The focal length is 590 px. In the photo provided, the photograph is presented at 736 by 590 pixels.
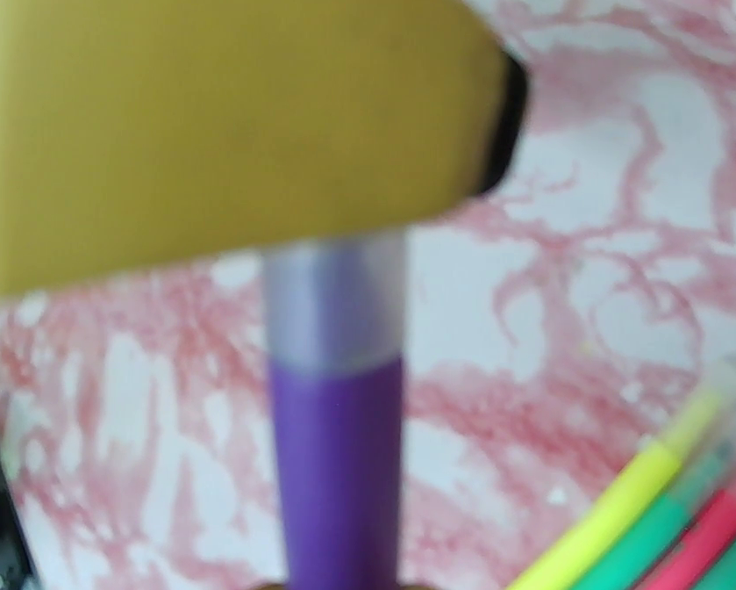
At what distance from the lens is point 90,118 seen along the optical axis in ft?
0.098

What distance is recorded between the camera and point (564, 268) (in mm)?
219

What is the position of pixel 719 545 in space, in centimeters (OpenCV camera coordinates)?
(11.1, 7.6, 14.4)

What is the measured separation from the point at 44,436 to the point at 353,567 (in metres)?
0.394

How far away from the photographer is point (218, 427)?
281 mm

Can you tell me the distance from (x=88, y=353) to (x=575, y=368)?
1.024 ft

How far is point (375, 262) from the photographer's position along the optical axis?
2.01 inches

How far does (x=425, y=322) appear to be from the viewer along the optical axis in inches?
9.54

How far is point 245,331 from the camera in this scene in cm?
29.4

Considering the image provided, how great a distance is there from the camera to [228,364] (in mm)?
292

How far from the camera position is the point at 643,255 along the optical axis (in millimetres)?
203

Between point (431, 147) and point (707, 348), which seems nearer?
point (431, 147)

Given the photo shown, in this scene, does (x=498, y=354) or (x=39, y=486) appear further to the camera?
(x=39, y=486)

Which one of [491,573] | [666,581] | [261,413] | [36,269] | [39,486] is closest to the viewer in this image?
[36,269]

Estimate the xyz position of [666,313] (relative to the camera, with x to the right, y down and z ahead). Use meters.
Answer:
(0.108, 0.005, 0.192)

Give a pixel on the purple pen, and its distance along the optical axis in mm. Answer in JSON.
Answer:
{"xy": [340, 476], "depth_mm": 55}

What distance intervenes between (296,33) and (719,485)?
0.597 feet

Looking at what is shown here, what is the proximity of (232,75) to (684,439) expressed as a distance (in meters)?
0.181
